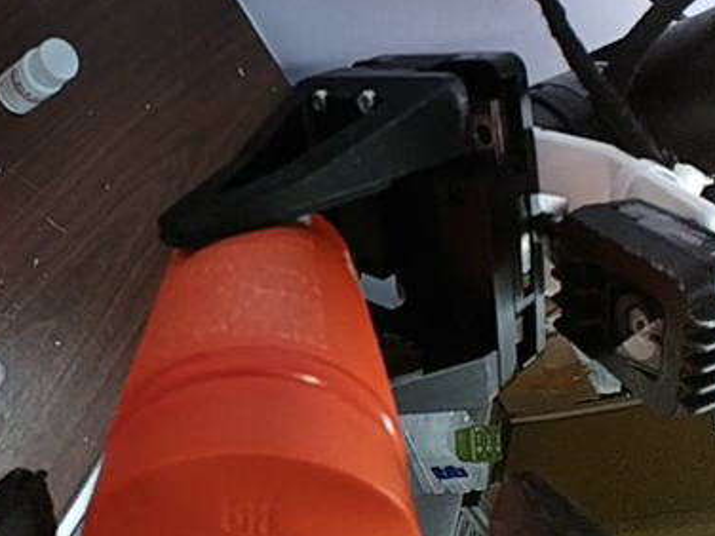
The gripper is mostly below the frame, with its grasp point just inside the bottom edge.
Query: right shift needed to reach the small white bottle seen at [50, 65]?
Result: No.
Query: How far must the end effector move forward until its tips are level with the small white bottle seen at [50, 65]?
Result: Still 312 mm.
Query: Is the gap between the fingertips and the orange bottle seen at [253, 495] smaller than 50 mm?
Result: Yes.
